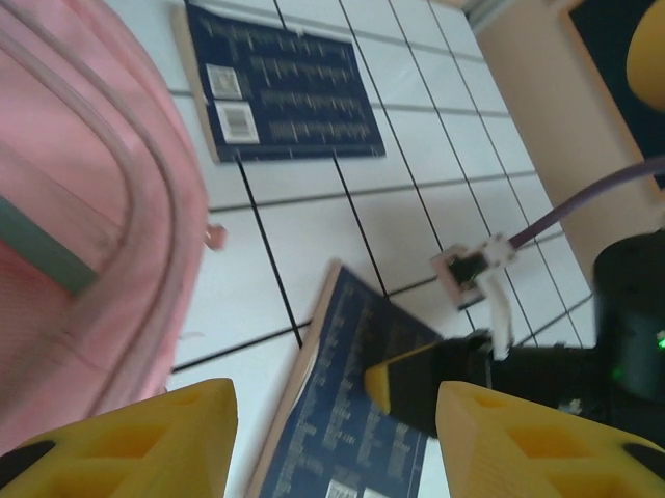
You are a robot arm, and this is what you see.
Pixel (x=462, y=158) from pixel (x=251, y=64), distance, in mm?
That's roughly 295 millimeters.
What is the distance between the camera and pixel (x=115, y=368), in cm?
Roughly 14.3 centimeters from the viewpoint.
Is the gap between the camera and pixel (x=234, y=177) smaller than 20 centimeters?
No
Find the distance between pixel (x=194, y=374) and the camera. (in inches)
10.1 inches, roughly.
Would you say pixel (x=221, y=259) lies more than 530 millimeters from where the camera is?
No
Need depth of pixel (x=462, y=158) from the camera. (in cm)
Pixel (x=462, y=158) sits about 52.1 centimeters away.
